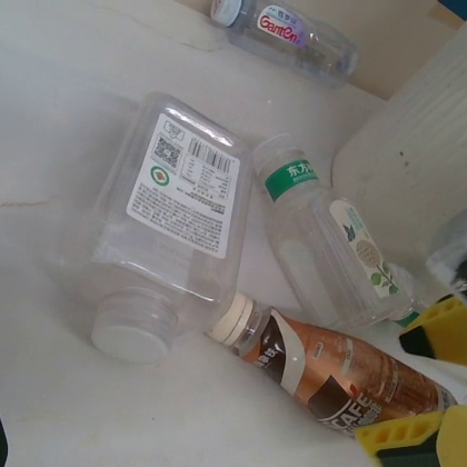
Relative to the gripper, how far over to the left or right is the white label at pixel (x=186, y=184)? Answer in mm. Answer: 18 millimetres to the left
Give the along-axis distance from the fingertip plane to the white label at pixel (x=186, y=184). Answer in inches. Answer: about 7.1 inches
